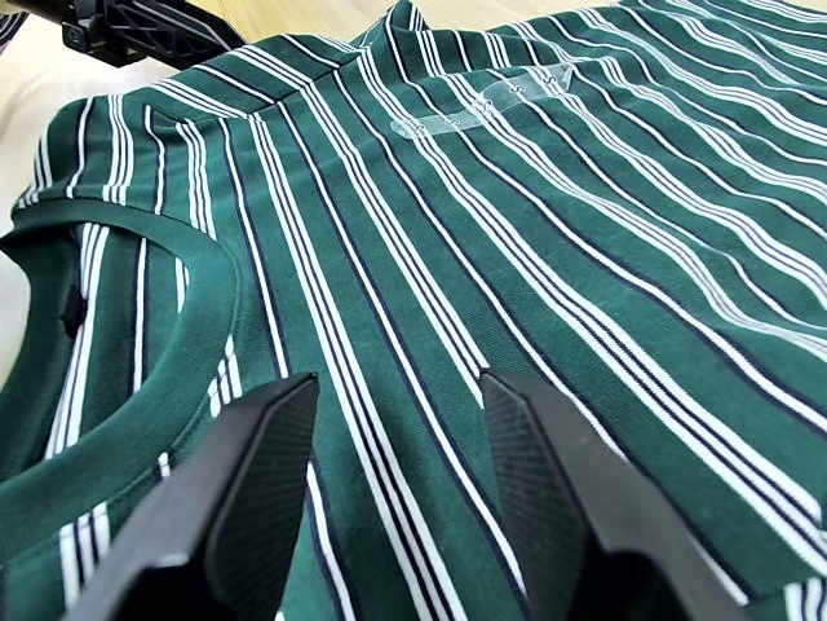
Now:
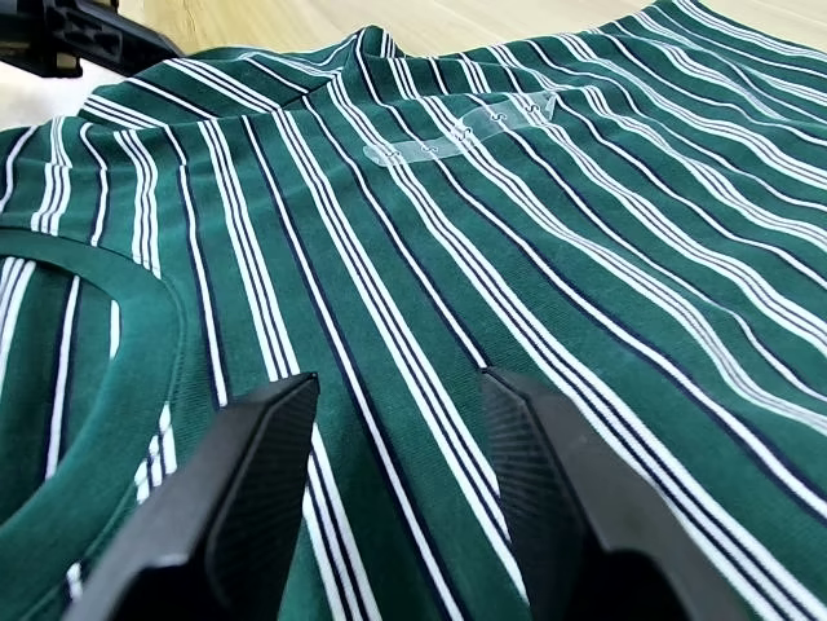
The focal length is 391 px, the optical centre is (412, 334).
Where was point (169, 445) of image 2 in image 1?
[234, 368]
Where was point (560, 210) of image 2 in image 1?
[573, 172]
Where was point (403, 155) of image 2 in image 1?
[427, 128]
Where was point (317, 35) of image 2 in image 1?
[346, 23]
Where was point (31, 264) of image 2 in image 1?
[106, 229]
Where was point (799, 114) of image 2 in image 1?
[812, 78]
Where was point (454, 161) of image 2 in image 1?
[475, 131]
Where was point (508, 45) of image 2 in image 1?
[529, 22]
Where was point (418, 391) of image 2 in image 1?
[441, 328]
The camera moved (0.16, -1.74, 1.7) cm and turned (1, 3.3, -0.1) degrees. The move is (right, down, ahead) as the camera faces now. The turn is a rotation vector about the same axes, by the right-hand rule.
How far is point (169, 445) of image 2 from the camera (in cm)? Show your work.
In image 1: (234, 368)
Lens distortion: small
With the camera's turn undone = (234, 368) rotated by (-1, -3.3, 0.1) degrees = (206, 376)
Parallax in y = 376 - 445 = -69 px
Pixels from centre = 376 - 334 = 42 px
Depth = (focal length × move down - pixels from centre × move ahead) / parallax = (391 × (-1.74) - 42 × 1.7) / (-69) = (-680.34 - 71.4) / (-69) = -751.74 / (-69) = 10.9 cm
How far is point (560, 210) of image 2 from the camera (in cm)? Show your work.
In image 1: (573, 172)
Lens distortion: small
With the camera's turn undone = (573, 172) rotated by (-1, -3.3, 0.1) degrees = (547, 184)
Parallax in y = 184 - 210 = -26 px
Pixels from centre = 184 - 334 = -150 px
Depth = (focal length × move down - pixels from centre × move ahead) / parallax = (391 × (-1.74) - (-150) × 1.7) / (-26) = (-680.34 - (-255)) / (-26) = -425.34 / (-26) = 16.4 cm
